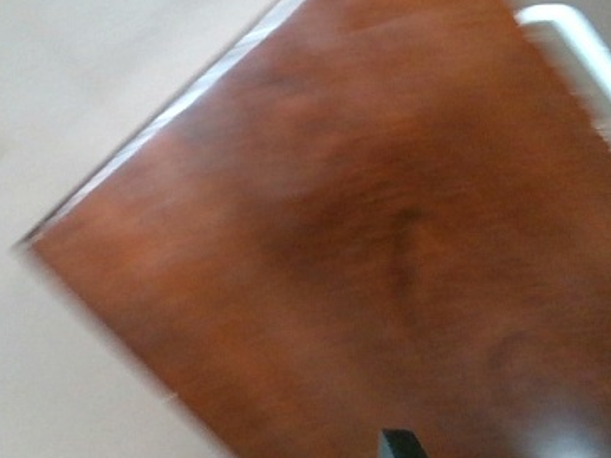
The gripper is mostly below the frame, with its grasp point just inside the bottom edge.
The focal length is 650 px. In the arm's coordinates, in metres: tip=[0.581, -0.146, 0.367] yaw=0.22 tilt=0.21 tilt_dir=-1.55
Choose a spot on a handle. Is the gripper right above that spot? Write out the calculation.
Handle: pixel (564, 19)
Where the gripper would land: (224, 238)
Offset right in the picture: about 0.185 m
Offset up in the picture: about 0.102 m
Picture right, in the arm's axes = (cos(yaw), sin(yaw)) = (cos(0.22), sin(0.22)) = (0.976, 0.218)
Picture up, in the arm's axes = (-sin(yaw), cos(yaw)) = (-0.218, 0.976)
Move = offset right * picture right + offset up * picture up = 0.185 * (0.976, 0.218) + 0.102 * (-0.218, 0.976) = (0.158, 0.140) m
New position = tip + move = (0.581, -0.146) + (0.158, 0.140) = (0.739, -0.006) m
Length of the move = sqrt(0.158^2 + 0.140^2) = 0.211 m
Lined up (within 0.02 m)? 0.211 >= 0.02, so no
